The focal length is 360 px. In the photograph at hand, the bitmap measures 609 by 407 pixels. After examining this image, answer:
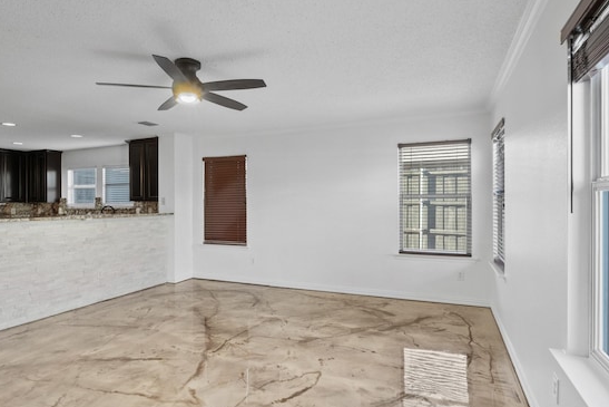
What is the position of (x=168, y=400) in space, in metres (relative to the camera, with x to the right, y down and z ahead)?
(-0.92, 1.33, 2.39)

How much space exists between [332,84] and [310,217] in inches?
93.8

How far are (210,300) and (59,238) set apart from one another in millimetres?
2025

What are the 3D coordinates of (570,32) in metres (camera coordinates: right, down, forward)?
(1.16, -0.74, 1.64)

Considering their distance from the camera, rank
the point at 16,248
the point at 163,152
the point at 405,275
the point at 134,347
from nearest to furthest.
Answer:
the point at 134,347
the point at 16,248
the point at 405,275
the point at 163,152

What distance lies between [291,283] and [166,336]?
7.72 feet

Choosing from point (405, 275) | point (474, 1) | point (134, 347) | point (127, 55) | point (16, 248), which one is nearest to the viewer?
point (474, 1)

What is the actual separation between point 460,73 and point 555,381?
251 cm

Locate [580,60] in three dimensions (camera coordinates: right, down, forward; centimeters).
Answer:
(117, -61, 160)

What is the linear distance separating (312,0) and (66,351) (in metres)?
3.49

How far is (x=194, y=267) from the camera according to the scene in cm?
620

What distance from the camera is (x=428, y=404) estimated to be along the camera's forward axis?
2400mm

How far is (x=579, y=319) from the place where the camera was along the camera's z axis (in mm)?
1667

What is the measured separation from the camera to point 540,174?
2.20 m

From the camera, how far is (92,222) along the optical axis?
4740mm

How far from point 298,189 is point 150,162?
263 cm

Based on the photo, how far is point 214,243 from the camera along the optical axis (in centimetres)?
608

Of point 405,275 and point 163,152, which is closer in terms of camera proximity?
point 405,275

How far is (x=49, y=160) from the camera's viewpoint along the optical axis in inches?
288

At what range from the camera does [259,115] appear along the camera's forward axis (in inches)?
185

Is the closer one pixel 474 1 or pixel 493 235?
pixel 474 1

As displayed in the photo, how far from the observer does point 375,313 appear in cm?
432
